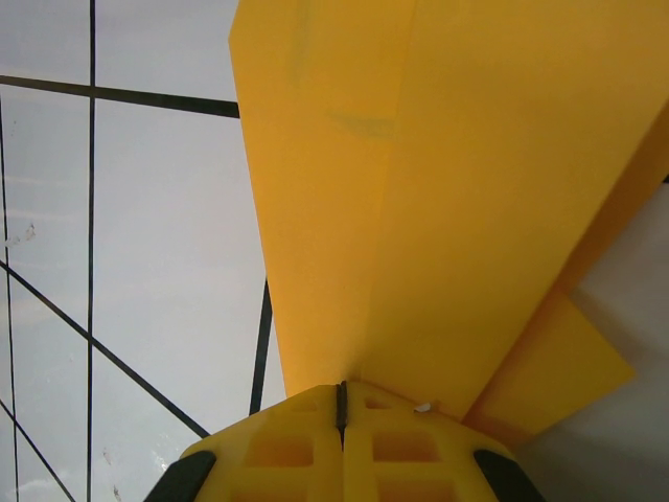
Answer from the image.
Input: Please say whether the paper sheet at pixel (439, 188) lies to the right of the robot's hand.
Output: Yes
